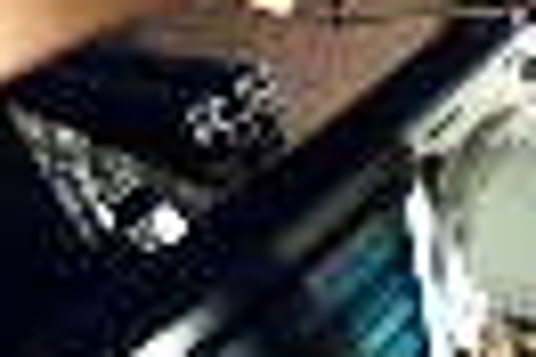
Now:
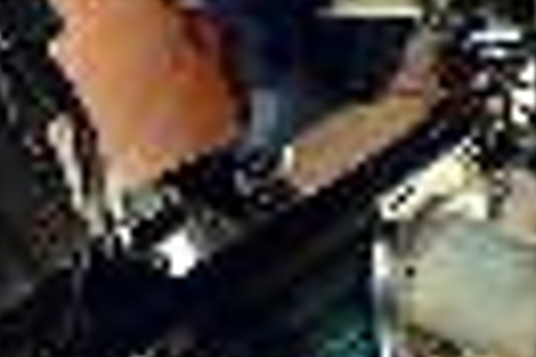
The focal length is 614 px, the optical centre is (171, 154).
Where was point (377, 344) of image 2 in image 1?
[426, 332]
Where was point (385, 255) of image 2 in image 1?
[426, 207]
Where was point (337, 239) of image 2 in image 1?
[349, 200]
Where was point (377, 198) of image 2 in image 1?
[401, 132]
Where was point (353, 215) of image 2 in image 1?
[365, 165]
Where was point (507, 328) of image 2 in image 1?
out of view
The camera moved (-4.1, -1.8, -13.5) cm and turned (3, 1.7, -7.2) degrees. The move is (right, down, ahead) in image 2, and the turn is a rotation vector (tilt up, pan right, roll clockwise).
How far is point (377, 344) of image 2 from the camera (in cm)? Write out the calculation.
Same point in image 1: (426, 332)
Lens distortion: too large to triangulate
Depth ≈ 45.5 cm
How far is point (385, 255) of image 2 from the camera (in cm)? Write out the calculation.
Same point in image 1: (426, 207)
Lens distortion: too large to triangulate
Depth ≈ 42.1 cm
